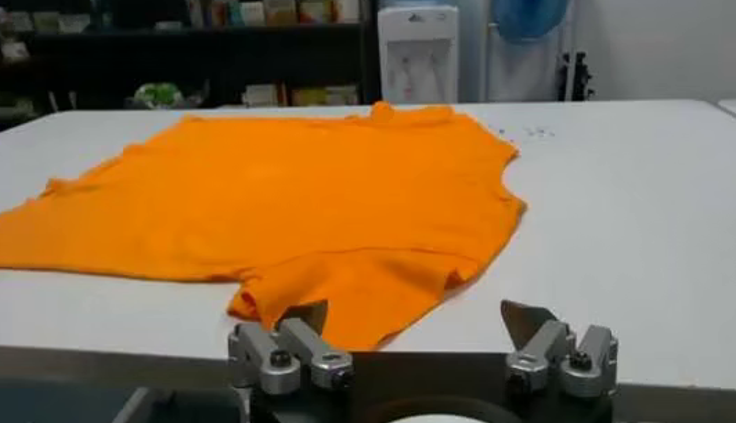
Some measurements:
Operator: Tell me how far into the scene the spot at <336, 177> sits, measured from the camera.
[A] 20.9 inches
[B] 10.4 inches
[C] 5.2 inches
Robot: A
Operator: Find the distance between the spot at <11, 243> and the camera.
[A] 17.7 inches
[B] 27.3 inches
[C] 65.0 inches
[D] 42.1 inches
Robot: A
Operator: Which is farther away in this picture, the spot at <552, 271> or the spot at <679, 154>?
[A] the spot at <552, 271>
[B] the spot at <679, 154>
Robot: B
Operator: does the camera sit more than 10 inches from the spot at <595, 111>
[A] No
[B] Yes
Robot: B
Operator: Camera-to-spot at <709, 115> range?
[A] 25.0 inches
[B] 37.8 inches
Robot: A
